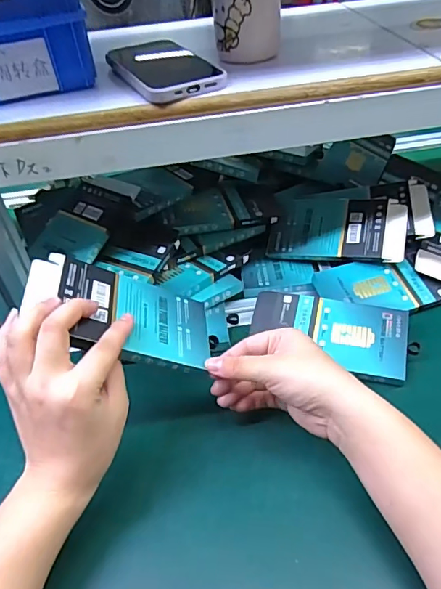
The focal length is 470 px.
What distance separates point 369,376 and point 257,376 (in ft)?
0.463

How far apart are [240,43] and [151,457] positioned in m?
0.389

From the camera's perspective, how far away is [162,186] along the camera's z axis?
58.9 centimetres

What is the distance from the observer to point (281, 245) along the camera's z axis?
56.9 centimetres

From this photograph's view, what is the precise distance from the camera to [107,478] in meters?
0.399

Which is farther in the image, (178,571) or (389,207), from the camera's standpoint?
(389,207)

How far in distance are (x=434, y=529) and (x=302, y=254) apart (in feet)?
1.078

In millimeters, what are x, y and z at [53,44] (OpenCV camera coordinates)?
(-145, -216, 412)

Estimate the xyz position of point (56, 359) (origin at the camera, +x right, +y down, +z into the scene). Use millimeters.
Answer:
(-113, 44, 326)

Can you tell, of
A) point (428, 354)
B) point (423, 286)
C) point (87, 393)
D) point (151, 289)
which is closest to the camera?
point (87, 393)

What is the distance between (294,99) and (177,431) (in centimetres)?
31.0

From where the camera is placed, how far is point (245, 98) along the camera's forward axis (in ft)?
1.336

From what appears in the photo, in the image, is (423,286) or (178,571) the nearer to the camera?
(178,571)

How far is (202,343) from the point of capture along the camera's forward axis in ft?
1.355

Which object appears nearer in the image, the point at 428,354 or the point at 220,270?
the point at 428,354

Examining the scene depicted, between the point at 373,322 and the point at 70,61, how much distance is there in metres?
0.374

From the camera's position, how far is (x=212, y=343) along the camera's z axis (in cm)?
43.0

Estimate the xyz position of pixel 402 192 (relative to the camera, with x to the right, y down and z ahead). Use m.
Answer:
(0.215, -0.120, 0.560)

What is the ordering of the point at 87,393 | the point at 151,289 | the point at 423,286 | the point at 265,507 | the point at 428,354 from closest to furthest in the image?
the point at 87,393
the point at 265,507
the point at 151,289
the point at 428,354
the point at 423,286

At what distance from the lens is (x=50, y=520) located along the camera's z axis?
0.316m

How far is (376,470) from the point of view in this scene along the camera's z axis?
328 millimetres

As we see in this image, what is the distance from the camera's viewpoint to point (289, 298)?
1.644 feet

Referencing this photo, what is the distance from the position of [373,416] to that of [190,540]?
169 millimetres
